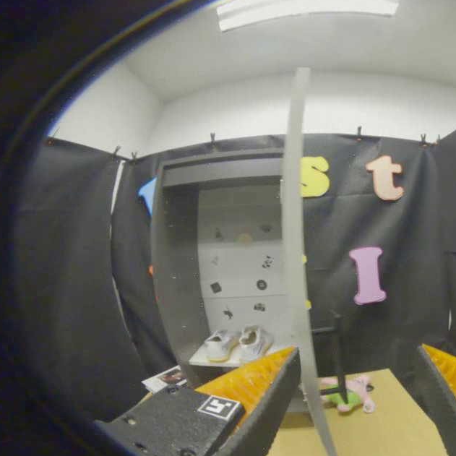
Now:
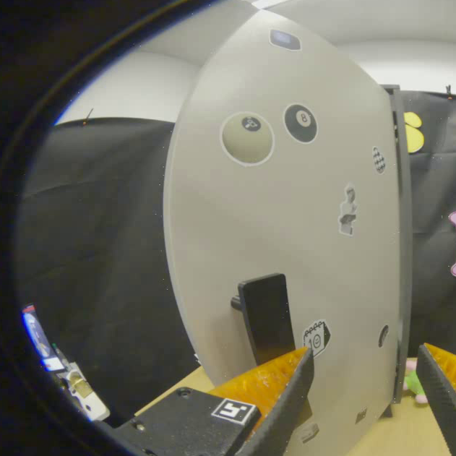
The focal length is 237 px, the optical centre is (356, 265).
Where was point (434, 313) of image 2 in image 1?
[345, 336]
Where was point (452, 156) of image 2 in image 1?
[353, 198]
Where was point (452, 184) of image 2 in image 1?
[352, 224]
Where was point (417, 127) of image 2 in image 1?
[324, 171]
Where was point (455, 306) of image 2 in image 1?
[363, 329]
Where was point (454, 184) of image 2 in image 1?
[354, 223]
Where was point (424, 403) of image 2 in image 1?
[348, 411]
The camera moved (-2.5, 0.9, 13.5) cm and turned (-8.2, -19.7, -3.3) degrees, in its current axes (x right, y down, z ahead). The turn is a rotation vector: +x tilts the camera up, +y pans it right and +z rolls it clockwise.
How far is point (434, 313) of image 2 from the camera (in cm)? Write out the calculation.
In image 1: (345, 336)
Lens distortion: too large to triangulate
Depth by eye ≈ 93.9 cm
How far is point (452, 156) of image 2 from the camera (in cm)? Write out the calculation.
In image 1: (353, 198)
Lens distortion: too large to triangulate
Depth by eye ≈ 80.0 cm
